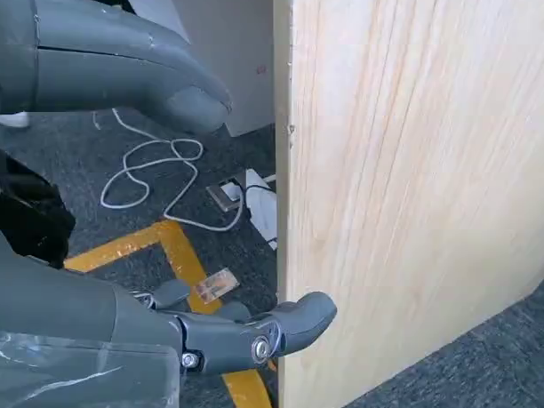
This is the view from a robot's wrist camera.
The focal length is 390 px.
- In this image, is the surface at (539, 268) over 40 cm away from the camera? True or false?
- true
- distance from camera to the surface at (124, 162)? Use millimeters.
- 1207 mm
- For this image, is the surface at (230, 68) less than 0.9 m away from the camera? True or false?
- false
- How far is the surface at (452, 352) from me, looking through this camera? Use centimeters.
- 81.9 cm
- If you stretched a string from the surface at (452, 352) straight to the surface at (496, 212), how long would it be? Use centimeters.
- 44.1 cm
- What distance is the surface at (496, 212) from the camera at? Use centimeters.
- 50.1 cm
